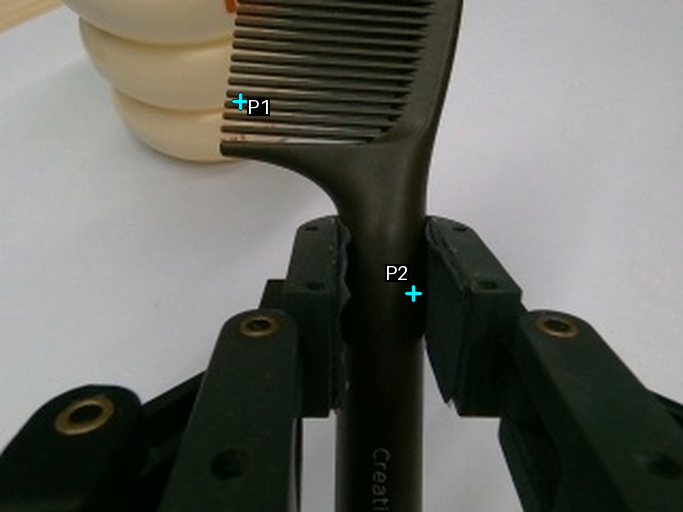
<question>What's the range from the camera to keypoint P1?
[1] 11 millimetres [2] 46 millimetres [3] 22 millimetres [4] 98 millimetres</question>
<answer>4</answer>
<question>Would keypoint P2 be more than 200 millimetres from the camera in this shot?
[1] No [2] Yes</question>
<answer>1</answer>
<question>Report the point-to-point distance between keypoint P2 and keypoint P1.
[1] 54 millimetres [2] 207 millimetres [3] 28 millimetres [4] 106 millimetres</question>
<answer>1</answer>
